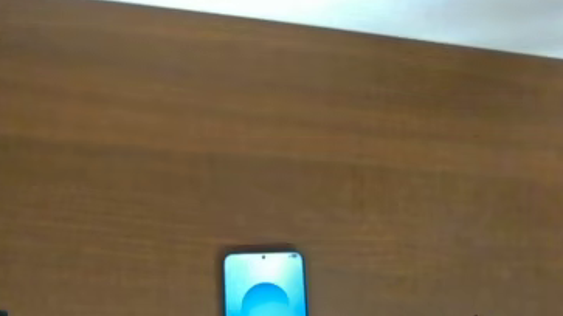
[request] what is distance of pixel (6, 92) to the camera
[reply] It's about 454 millimetres away.
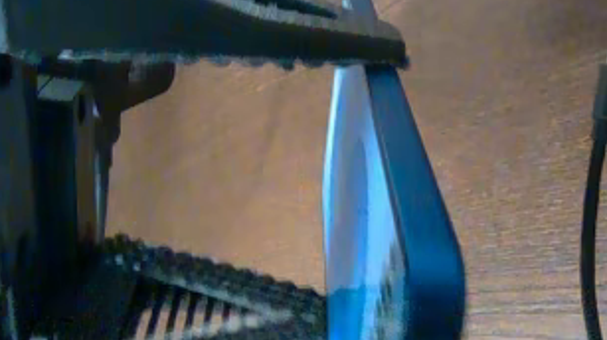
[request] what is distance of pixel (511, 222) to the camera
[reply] It's about 244 millimetres away.
